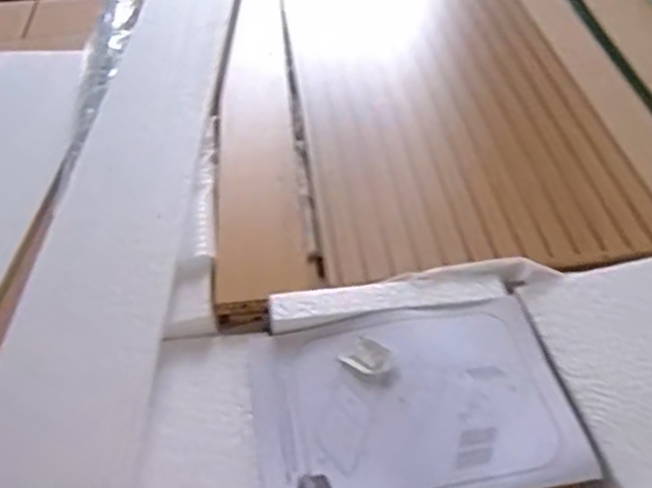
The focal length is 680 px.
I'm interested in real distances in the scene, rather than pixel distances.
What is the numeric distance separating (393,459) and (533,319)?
0.16 m

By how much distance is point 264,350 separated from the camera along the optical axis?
54.9 centimetres

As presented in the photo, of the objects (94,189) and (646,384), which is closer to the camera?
(646,384)

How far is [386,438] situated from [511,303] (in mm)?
157

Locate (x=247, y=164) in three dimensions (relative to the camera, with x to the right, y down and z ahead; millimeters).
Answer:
(-80, -81, 693)

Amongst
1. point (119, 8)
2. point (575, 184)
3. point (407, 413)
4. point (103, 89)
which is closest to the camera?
point (407, 413)

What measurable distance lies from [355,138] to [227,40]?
253mm

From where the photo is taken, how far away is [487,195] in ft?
2.08

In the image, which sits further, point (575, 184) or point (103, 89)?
point (103, 89)

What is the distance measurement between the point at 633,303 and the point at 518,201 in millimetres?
132

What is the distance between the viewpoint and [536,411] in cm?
48.3

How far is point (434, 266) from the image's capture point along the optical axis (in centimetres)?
58.4

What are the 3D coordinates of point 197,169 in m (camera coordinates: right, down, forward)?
(-0.128, -0.075, 0.677)

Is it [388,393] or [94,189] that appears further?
[94,189]

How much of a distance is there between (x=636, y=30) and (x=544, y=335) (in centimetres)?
67.5

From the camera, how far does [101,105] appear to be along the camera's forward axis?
2.529 feet

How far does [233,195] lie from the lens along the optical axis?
2.169ft

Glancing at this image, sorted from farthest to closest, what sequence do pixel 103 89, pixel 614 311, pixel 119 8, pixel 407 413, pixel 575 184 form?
pixel 119 8 > pixel 103 89 > pixel 575 184 > pixel 614 311 > pixel 407 413

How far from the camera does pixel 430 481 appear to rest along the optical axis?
0.46m

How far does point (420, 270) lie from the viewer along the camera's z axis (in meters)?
0.58

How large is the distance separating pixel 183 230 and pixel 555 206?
1.100 ft

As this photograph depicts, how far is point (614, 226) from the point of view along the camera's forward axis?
597 millimetres

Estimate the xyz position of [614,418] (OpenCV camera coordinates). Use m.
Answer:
(0.200, 0.121, 0.486)
